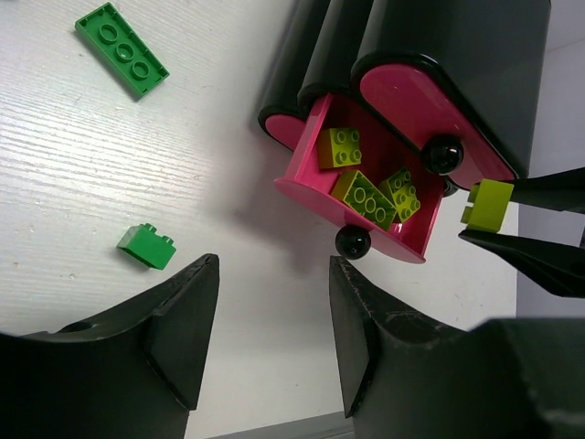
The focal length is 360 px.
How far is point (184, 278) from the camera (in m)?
0.113
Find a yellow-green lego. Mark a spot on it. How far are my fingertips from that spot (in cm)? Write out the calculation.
Where the fingertips would meet: at (272, 263), depth ≈ 14.9 cm
Yellow-green lego: at (490, 196), depth ≈ 23.7 cm
Ahead = object depth - fingertip depth = 23.7 - 14.9 = 8.8 cm
Right of the fingertips ≈ 14.2 cm
Down from the fingertips ≈ -3.5 cm
Distance = sqrt(ahead^2 + right^2 + down^2) = sqrt(8.8^2 + 14.2^2 + (-3.5)^2) = 17.1 cm
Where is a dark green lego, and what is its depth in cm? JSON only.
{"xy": [104, 29], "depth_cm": 26.8}
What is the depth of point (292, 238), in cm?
37.7
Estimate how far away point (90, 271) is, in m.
0.263
